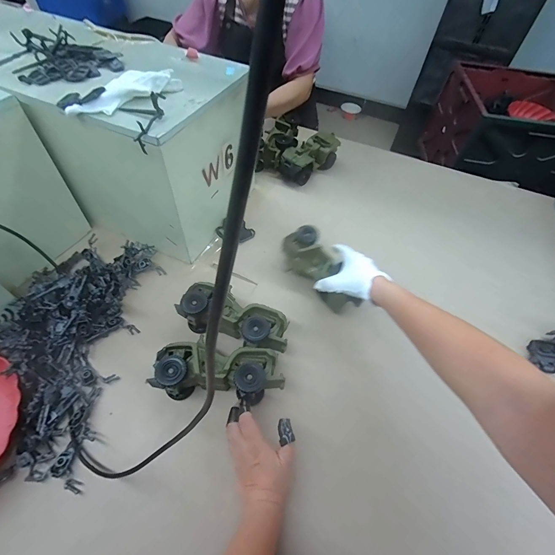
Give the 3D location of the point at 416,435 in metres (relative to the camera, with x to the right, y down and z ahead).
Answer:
(0.209, 0.236, 0.460)

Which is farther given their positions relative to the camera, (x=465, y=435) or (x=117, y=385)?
(x=117, y=385)

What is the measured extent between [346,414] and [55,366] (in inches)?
18.58

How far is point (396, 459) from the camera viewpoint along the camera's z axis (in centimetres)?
44.9

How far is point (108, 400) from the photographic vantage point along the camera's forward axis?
48.7 centimetres

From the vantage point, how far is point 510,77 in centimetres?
117.9

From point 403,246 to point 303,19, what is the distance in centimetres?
73.9

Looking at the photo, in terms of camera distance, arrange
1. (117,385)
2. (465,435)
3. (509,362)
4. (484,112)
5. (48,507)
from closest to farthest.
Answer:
(509,362) < (48,507) < (465,435) < (117,385) < (484,112)

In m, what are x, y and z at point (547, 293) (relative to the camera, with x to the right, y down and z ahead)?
(0.592, 0.035, 0.674)

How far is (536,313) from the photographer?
63.9 centimetres

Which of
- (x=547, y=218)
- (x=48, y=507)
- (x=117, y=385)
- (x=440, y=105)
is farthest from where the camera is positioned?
(x=440, y=105)

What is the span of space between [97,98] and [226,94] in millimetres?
206

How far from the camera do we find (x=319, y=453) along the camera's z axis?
0.462 metres

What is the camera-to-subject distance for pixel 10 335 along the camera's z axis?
0.488 m

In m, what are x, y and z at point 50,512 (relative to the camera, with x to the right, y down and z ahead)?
(-0.285, 0.295, 0.387)

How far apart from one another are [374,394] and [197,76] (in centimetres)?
62.5

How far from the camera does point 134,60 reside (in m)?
0.570

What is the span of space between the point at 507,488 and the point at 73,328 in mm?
675

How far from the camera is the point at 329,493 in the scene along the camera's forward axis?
17.09 inches

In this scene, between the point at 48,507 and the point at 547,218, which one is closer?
the point at 48,507

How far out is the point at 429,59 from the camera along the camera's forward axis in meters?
1.980

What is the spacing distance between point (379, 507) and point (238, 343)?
31.4 centimetres

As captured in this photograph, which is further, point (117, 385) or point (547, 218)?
point (547, 218)
